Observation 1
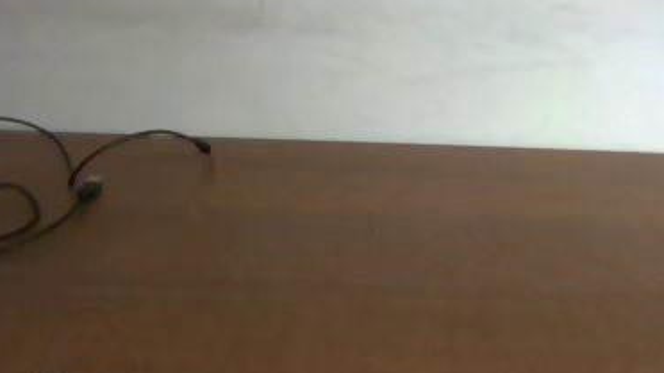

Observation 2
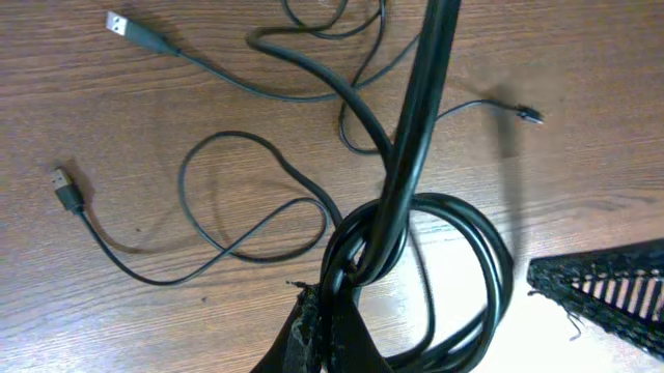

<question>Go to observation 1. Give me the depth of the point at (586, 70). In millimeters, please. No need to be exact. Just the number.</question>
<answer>566</answer>
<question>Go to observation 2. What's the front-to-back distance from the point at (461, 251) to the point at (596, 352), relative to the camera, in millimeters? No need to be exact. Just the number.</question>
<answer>53</answer>
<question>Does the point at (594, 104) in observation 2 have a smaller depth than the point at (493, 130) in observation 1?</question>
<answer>yep</answer>
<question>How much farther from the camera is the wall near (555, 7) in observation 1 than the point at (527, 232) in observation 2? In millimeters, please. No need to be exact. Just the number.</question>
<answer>214</answer>
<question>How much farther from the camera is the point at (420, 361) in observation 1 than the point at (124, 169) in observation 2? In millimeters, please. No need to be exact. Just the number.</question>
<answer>81</answer>
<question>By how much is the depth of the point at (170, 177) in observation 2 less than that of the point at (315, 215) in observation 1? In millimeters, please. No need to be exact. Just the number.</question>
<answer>234</answer>
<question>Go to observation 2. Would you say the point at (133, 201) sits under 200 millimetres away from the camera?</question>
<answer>nope</answer>
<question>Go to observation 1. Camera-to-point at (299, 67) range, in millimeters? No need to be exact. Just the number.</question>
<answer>610</answer>
